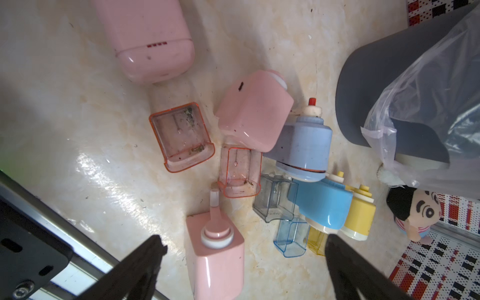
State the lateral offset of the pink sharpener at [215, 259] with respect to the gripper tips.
left by 0.027 m
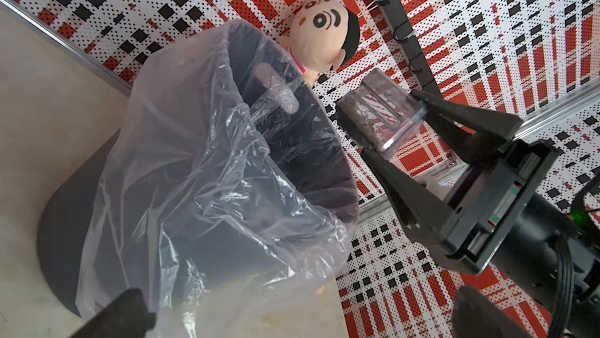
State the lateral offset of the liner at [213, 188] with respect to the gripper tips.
left by 0.053 m
